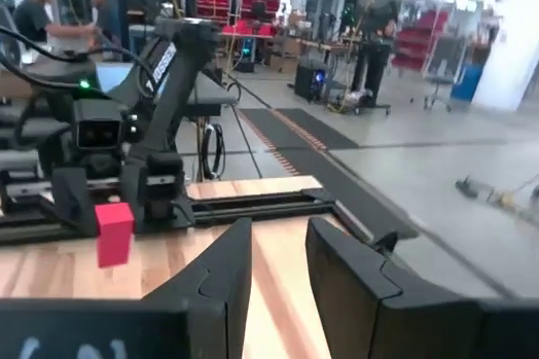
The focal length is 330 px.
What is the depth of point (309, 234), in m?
0.098
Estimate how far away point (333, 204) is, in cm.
73.5
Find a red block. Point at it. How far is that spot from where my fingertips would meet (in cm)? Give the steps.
Where the fingertips would meet: pixel (279, 232), depth ≈ 10.9 cm
Red block: pixel (113, 232), depth ≈ 30.7 cm
Forward = object depth - fingertip depth = 30.7 - 10.9 = 19.8 cm
Right of the fingertips ≈ -13.4 cm
Down from the fingertips ≈ 3.5 cm
Total distance = √(forward² + right² + down²) = √(19.8² + (-13.4)² + 3.5²) = 24.2 cm
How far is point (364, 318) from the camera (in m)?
0.063
